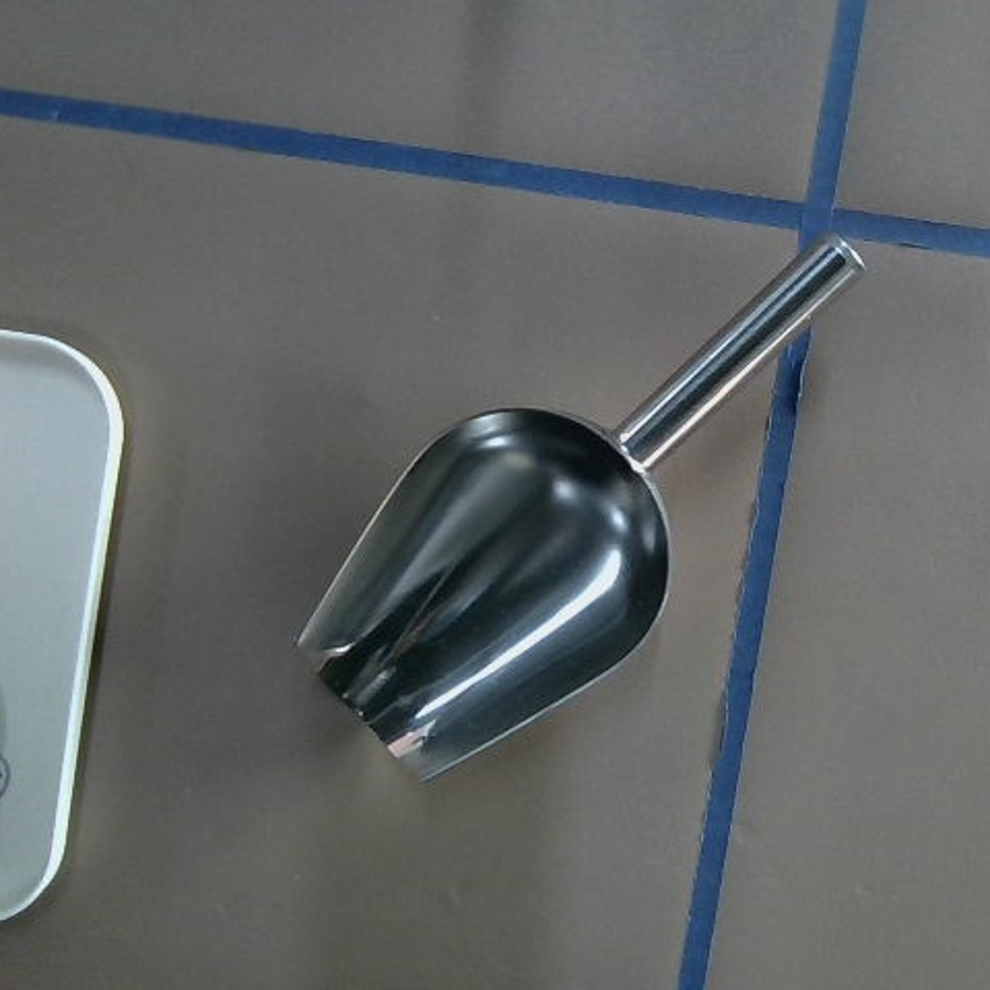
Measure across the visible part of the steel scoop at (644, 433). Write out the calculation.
Physical size ≈ 23.4 cm
Endpoints: (361, 717), (838, 240)
Apparent size = √((838 − 361)² + (717 − 240)²) = 675 px
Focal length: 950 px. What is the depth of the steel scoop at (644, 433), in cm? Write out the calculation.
Distance from the camera = focal length × physical size ÷ apparent size = 950 × 23.4 ÷ 675 = 32.9 cm
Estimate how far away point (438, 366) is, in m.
0.358
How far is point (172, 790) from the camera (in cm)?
36.7
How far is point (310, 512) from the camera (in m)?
0.362
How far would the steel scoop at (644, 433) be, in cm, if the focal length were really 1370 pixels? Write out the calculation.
Distance from the camera = focal length × physical size ÷ apparent size = 1370 × 23.4 ÷ 675 = 47.5 cm
